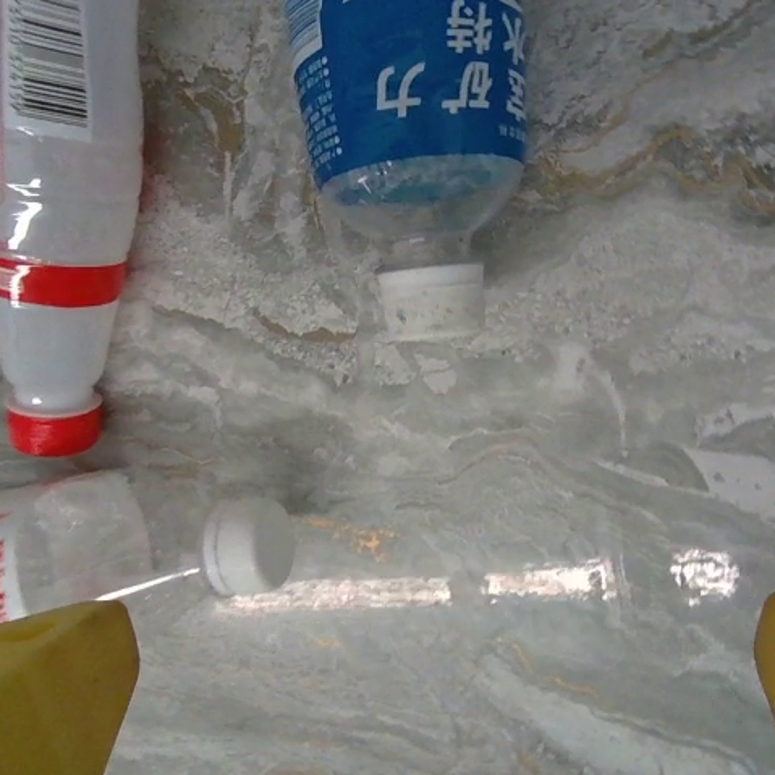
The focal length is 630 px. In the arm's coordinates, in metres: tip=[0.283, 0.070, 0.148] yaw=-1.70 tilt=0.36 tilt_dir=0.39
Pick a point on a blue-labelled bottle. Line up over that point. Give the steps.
Blue-labelled bottle: pixel (411, 88)
Spot straight below the gripper: (513, 439)
Error right in the picture: about -0.020 m
Error up in the picture: about 0.100 m
Picture right, in the arm's axes = (cos(yaw), sin(yaw)) = (cos(-1.70), sin(-1.70)) = (-0.129, -0.992)
Picture up, in the arm's axes = (-sin(yaw), cos(yaw)) = (0.992, -0.129)
Move = error right * picture right + error up * picture up = -0.020 * (-0.129, -0.992) + 0.100 * (0.992, -0.129) = (0.102, 0.007) m
Goal = tip + move = (0.283, 0.070) + (0.102, 0.007) = (0.385, 0.077) m
Length of the move = sqrt(0.102^2 + 0.007^2) = 0.102 m
Already lined up (within 0.02 m)? 0.102 >= 0.02, so no
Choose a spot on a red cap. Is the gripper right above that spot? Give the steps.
Red cap: pixel (44, 436)
Spot straight below the gripper: (513, 439)
Error right in the picture: about -0.165 m
Error up in the picture: about 0.004 m
Picture right, in the arm's axes = (cos(yaw), sin(yaw)) = (cos(-1.70), sin(-1.70)) = (-0.129, -0.992)
Picture up, in the arm's axes = (-sin(yaw), cos(yaw)) = (0.992, -0.129)
Move = error right * picture right + error up * picture up = -0.165 * (-0.129, -0.992) + 0.004 * (0.992, -0.129) = (0.025, 0.163) m
Goal = tip + move = (0.283, 0.070) + (0.025, 0.163) = (0.308, 0.233) m
Length of the move = sqrt(0.025^2 + 0.163^2) = 0.165 m
Lined up (within 0.02 m)? 0.165 >= 0.02, so no
